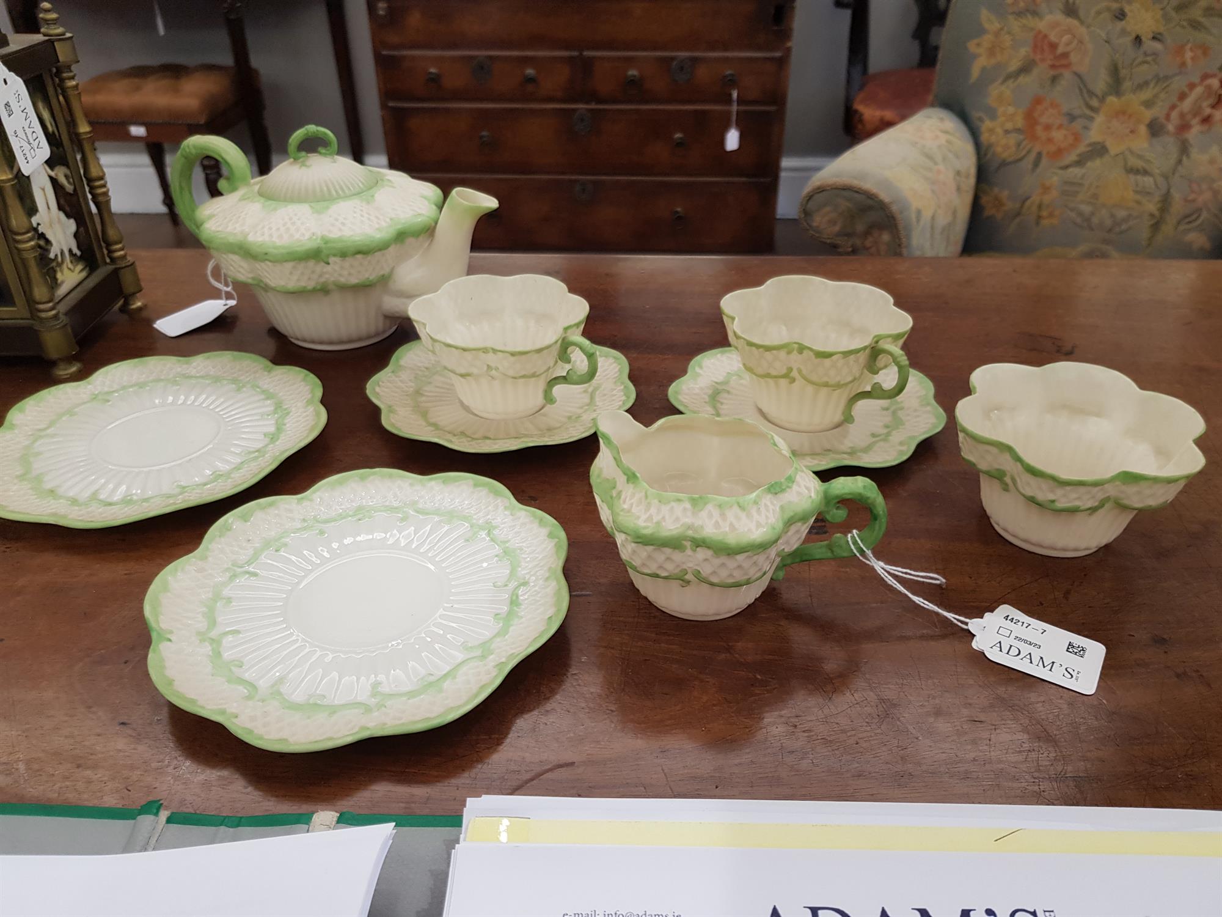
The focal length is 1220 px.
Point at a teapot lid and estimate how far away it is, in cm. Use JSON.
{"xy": [315, 172], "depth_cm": 67.9}
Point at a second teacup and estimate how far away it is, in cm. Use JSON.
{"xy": [816, 348], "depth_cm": 59.0}
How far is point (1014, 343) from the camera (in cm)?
73.8
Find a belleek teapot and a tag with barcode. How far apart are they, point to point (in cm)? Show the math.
Belleek teapot: pixel (329, 237), depth ≈ 65.8 cm
Tag with barcode: pixel (1039, 648), depth ≈ 51.1 cm
Difference across the image ≈ 38.7 cm
Depth difference = 65.8 − 51.1 = 14.7 cm
Distance = √(difference across the image² + depth difference²) = √(38.7² + 14.7²) = 41.4 cm
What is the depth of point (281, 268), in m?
0.663
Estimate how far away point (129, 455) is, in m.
0.622
